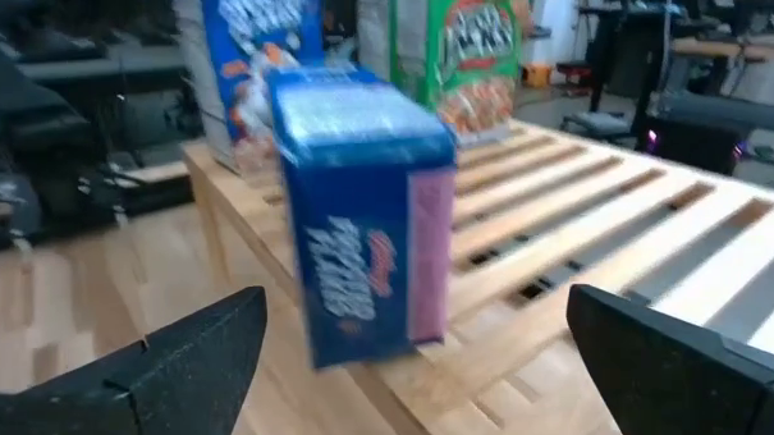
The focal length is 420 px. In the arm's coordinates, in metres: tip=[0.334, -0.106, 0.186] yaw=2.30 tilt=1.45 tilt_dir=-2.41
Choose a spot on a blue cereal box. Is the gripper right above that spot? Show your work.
Blue cereal box: pixel (367, 149)
Spot straight below the gripper: (420, 384)
Gap right in the picture ≈ -0.014 m
Gap up in the picture ≈ 0.003 m
Picture right, in the arm's axes = (cos(yaw), sin(yaw)) = (cos(2.30), sin(2.30)) = (-0.666, 0.746)
Picture up, in the arm's axes = (-sin(yaw), cos(yaw)) = (-0.746, -0.666)
Move = gap right × picture right + gap up × picture up = -0.014 × (-0.666, 0.746) + 0.003 × (-0.746, -0.666) = (0.007, -0.012) m
New position = tip + move = (0.334, -0.106) + (0.007, -0.012) = (0.341, -0.118) m
Length of the move = √(0.007² + (-0.012)²) = 0.014 m
Lined up (within 0.02 m)? 0.014 < 0.02, so yes
